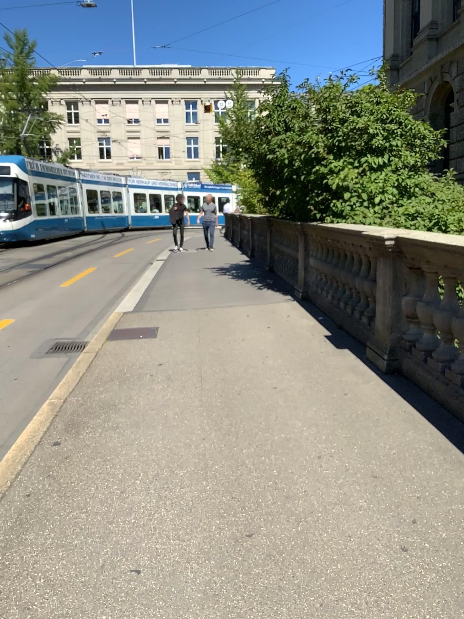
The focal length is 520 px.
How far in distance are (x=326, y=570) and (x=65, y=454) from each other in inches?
63.2

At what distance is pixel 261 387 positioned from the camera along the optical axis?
3.80 meters

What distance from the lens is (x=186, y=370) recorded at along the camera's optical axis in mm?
4250

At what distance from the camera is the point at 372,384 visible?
147 inches

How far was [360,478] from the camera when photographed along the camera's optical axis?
2516 mm

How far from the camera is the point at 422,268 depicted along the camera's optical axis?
3547mm

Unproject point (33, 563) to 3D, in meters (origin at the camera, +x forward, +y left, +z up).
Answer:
(2.04, 0.78, -1.01)

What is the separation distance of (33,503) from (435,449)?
2.05m

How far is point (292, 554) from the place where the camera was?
6.59 ft

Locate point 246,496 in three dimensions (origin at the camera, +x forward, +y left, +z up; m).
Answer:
(2.43, -0.06, -0.88)

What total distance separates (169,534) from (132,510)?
0.26 m

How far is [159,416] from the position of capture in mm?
3389

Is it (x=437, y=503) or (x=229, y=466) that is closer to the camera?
(x=437, y=503)

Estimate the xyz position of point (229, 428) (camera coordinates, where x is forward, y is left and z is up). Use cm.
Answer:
(317, 2, -74)

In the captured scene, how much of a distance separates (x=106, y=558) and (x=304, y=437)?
52.3 inches

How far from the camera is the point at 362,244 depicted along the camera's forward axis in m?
4.52

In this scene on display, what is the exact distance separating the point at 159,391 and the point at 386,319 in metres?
1.85

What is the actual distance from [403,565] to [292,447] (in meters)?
1.01

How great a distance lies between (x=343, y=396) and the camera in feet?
11.6
